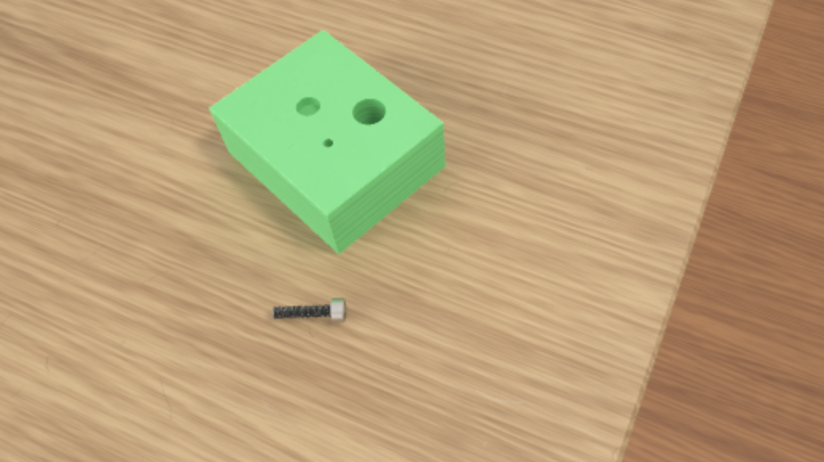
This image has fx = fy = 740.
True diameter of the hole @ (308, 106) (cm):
1.0 cm
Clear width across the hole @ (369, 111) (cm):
1.4 cm
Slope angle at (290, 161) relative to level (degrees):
0°
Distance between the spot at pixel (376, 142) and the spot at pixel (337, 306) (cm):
6.6 cm
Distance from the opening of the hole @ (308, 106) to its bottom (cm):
0.5 cm
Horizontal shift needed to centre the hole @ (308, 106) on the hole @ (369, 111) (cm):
2.5 cm
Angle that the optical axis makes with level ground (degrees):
59°
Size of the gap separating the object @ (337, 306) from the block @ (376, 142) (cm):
2.2 cm
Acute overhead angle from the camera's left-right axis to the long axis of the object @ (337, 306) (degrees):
0°
